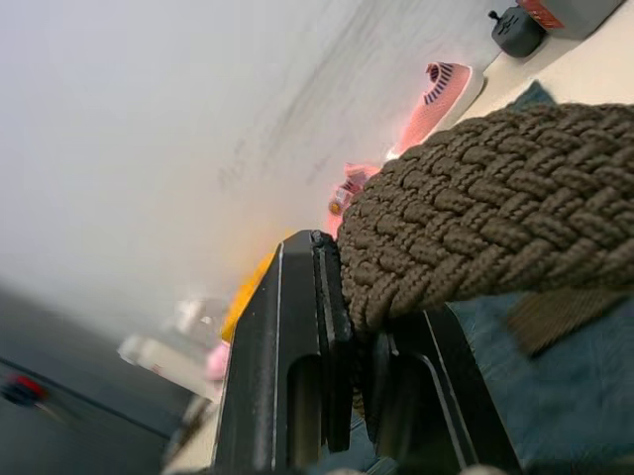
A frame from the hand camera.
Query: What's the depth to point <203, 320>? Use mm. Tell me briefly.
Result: Somewhere near 851 millimetres.
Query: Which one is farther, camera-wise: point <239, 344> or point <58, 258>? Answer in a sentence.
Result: Point <58, 258> is the more distant one.
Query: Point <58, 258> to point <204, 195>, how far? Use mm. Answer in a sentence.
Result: It comes to 408 millimetres.
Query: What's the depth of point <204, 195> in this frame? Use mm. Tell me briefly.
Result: Approximately 740 millimetres.
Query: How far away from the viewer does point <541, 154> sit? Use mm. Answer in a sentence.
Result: It's about 62 millimetres away.
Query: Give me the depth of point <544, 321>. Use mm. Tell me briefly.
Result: Approximately 221 millimetres.
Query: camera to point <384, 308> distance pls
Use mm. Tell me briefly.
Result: 61 millimetres from the camera.
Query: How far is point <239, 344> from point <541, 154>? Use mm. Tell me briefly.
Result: ~58 millimetres
